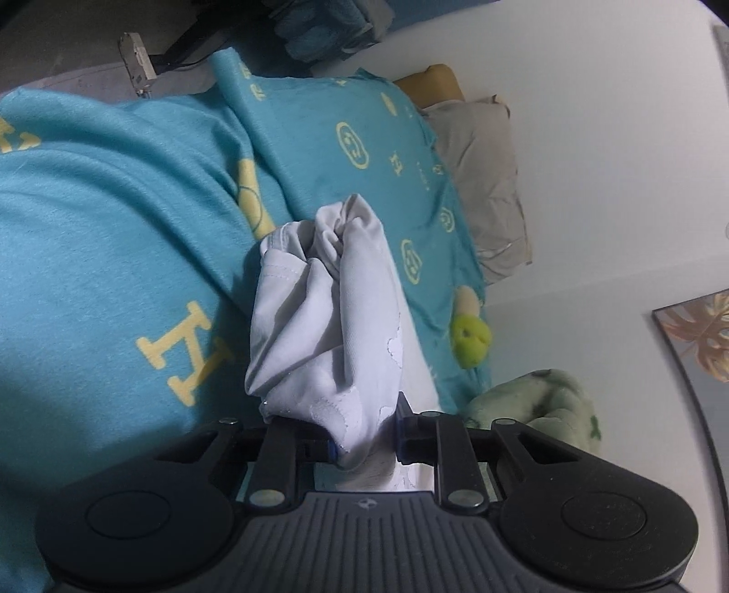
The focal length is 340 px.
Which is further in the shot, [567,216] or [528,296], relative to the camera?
[528,296]

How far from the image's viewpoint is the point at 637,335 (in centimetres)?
110.2

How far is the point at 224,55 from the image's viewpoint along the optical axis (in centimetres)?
20.5

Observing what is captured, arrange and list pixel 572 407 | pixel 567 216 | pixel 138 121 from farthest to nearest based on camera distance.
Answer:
pixel 567 216 → pixel 572 407 → pixel 138 121

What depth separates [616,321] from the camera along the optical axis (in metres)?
1.21

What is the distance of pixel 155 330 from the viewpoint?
0.15 meters

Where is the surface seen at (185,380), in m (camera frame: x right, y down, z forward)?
(-0.101, 0.035, 0.166)

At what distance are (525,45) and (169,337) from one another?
1.51 meters

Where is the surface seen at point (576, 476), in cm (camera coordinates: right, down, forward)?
(4.7, 3.6, 6.0)

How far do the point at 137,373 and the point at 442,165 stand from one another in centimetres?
111.1

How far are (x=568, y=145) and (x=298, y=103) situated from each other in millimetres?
1282

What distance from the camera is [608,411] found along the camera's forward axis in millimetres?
959

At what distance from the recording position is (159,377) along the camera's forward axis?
0.15 metres

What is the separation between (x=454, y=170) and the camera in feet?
3.58

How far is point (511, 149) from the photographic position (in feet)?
3.69

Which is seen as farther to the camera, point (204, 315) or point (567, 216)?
point (567, 216)

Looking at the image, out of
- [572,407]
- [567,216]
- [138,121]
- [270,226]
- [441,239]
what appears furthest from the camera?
[567,216]

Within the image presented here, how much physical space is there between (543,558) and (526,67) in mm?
1517

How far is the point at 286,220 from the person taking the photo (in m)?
0.27

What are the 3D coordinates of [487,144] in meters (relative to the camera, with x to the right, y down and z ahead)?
(0.433, -0.629, 1.067)

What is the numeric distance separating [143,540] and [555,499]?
0.08 meters

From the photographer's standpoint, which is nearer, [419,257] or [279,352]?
[279,352]

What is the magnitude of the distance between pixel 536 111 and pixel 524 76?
0.517 ft
